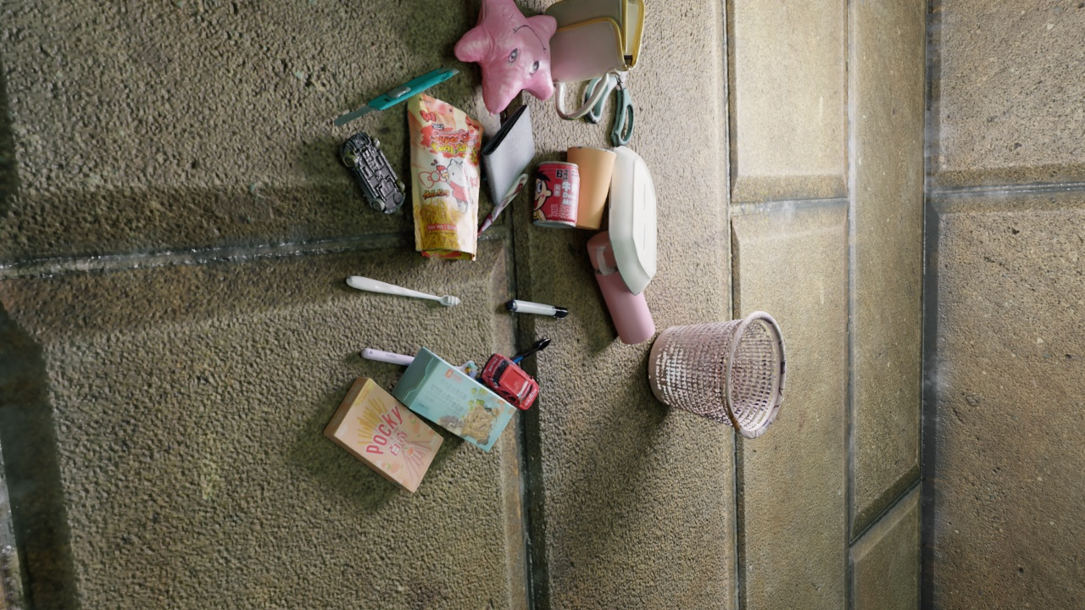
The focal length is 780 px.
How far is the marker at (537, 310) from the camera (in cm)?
120.5
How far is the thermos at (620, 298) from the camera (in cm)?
131.1
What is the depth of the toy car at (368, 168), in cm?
95.7
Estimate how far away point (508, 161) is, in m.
1.109
